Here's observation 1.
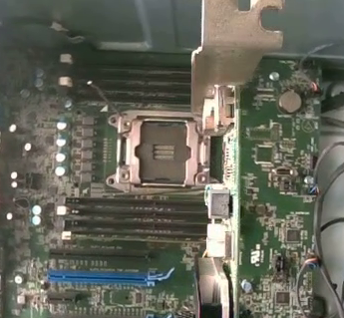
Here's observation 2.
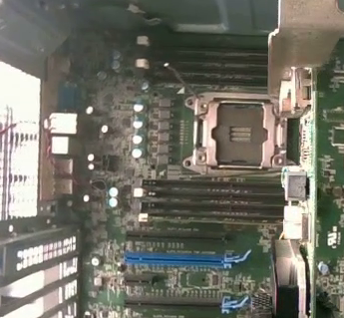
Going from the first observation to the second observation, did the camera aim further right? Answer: no
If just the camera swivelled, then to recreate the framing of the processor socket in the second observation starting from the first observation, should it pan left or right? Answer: left
